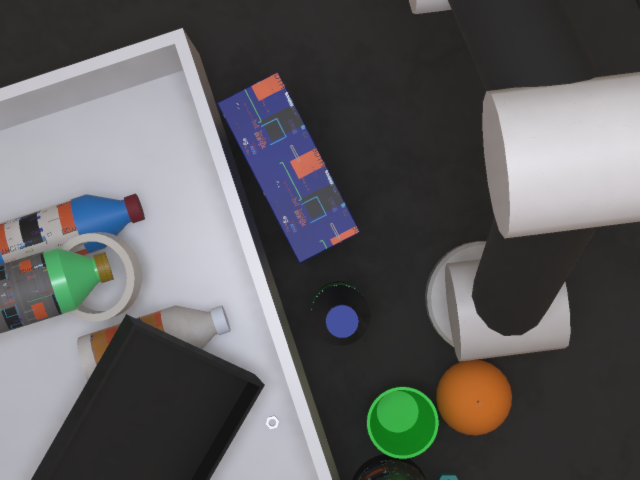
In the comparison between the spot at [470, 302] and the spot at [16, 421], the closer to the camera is the spot at [470, 302].
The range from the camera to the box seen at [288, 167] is 1.2 m.
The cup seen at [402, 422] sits 1.4 m from the camera.
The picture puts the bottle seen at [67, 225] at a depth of 1.3 m.
